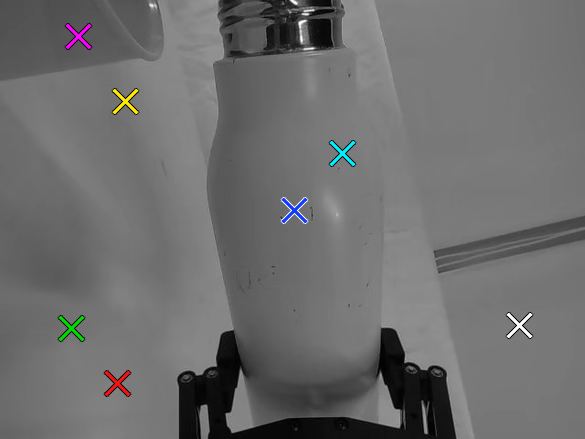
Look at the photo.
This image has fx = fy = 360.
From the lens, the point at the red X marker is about 0.198 m away.
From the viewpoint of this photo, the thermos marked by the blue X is 0.111 m away.
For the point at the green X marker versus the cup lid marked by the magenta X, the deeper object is the point at the green X marker.
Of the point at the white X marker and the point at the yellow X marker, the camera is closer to the point at the yellow X marker.
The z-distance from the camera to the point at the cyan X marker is 0.109 m.
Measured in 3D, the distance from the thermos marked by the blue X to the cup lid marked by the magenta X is 0.081 m.
